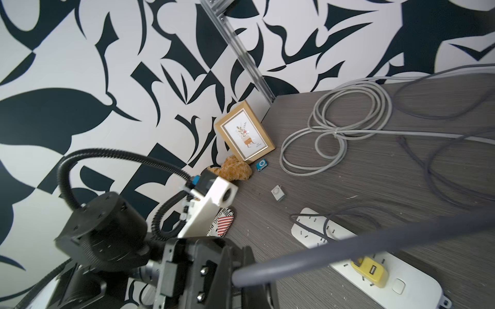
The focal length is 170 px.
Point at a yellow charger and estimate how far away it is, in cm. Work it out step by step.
Pixel: (368, 267)
Endpoints: (365, 278), (376, 262)
Apparent span = √((376 − 365)² + (278 − 262)²) = 19 px
Actual span ≈ 2.8 cm
Depth = focal length × actual span ÷ apparent span = 170 × 2.8 ÷ 19 = 25.1 cm
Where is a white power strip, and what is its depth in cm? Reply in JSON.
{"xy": [421, 294], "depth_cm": 24.7}
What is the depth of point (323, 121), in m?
0.526
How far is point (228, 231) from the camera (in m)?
0.572
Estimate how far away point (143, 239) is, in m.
0.219
